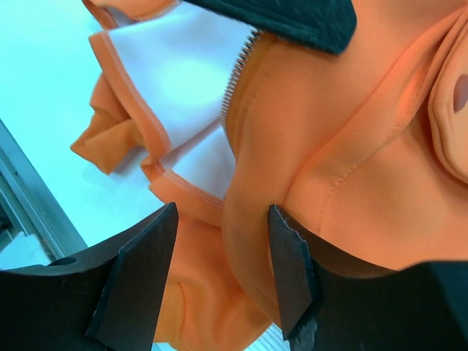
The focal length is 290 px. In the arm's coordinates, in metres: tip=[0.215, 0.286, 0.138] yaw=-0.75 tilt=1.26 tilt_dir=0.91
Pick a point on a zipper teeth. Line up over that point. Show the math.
Zipper teeth: pixel (244, 58)
Spot straight below the gripper: (225, 214)
Gap right in the picture ≈ 0.022 m
Gap up in the picture ≈ 0.054 m
Picture right, in the arm's axes = (cos(yaw), sin(yaw)) = (cos(-0.75), sin(-0.75)) = (0.732, -0.682)
Picture up, in the arm's axes = (-sin(yaw), cos(yaw)) = (0.682, 0.732)
Move = gap right · picture right + gap up · picture up = 0.022 · (0.732, -0.682) + 0.054 · (0.682, 0.732) = (0.053, 0.025) m
Goal = tip + move = (0.215, 0.286) + (0.053, 0.025) = (0.268, 0.311) m
Distance to move = √(0.053² + 0.025²) = 0.059 m
Lined up before the move (within 0.02 m)? 0.059 ≥ 0.02, so no
